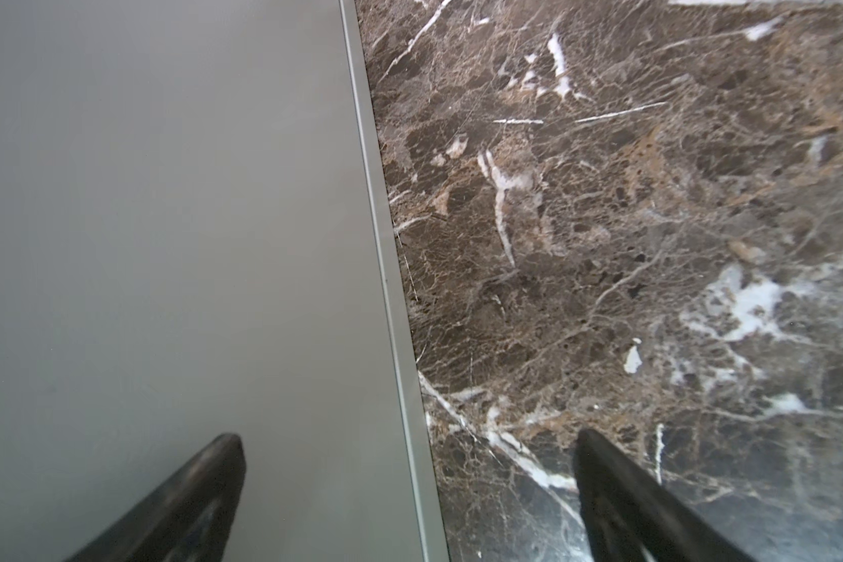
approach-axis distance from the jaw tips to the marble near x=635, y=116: 11.8 centimeters
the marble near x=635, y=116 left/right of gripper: right
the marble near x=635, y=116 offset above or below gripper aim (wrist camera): 7.0 centimeters up
